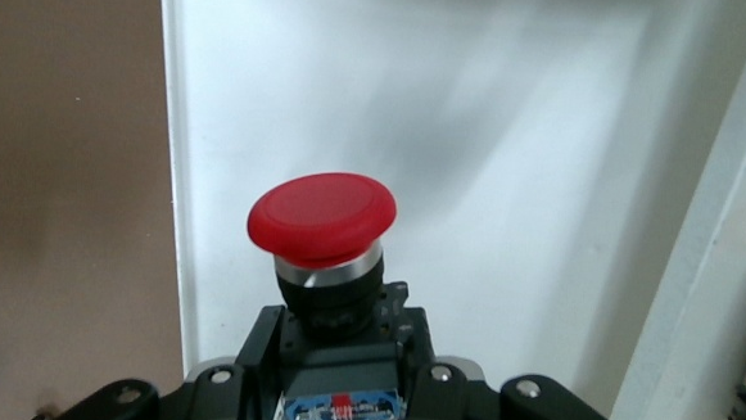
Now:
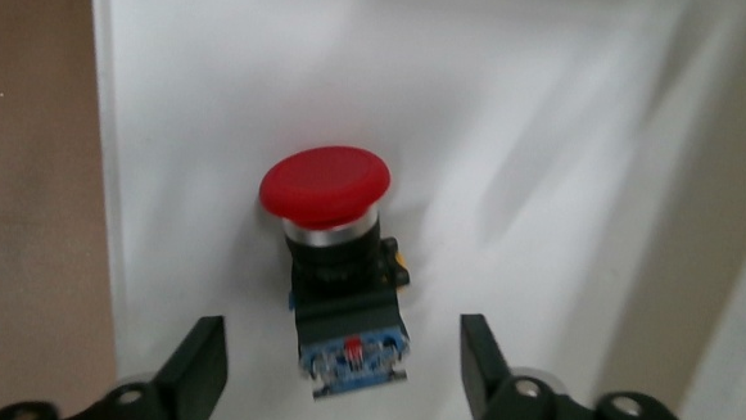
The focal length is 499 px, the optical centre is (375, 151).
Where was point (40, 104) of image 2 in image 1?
[108, 105]
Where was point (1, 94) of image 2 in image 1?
[77, 97]
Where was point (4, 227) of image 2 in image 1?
[80, 211]
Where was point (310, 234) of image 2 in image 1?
moved
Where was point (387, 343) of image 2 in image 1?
moved
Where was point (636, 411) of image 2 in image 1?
on the gripper
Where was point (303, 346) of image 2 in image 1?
moved
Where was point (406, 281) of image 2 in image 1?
moved
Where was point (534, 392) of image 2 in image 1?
on the gripper
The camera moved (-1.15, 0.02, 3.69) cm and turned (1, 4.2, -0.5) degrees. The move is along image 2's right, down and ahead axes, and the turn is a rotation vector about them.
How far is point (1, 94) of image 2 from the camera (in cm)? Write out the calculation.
Same point in image 1: (77, 97)
Lens distortion: small
With the camera's turn undone = (77, 97) rotated by (-1, -4.2, 0.5) degrees = (26, 101)
Parallax in x = 26 - 1 = 25 px
Pixels from centre = 26 - 375 = -349 px
Depth = (focal length · move right - pixels from centre · move ahead) / parallax = (499 · (-1.15) - (-349) · 3.69) / 25 = (-573.85 - (-1287.81)) / 25 = 713.96 / 25 = 28.6 cm
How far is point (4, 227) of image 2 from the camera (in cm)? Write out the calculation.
Same point in image 1: (80, 211)
Lens distortion: small
With the camera's turn undone = (80, 211) rotated by (-1, -4.2, 0.5) degrees = (27, 220)
Parallax in x = 27 - 4 = 23 px
Pixels from centre = 27 - 375 = -348 px
Depth = (focal length · move right - pixels from centre · move ahead) / parallax = (499 · (-1.15) - (-348) · 3.69) / 23 = (-573.85 - (-1284.12)) / 23 = 710.27 / 23 = 30.9 cm
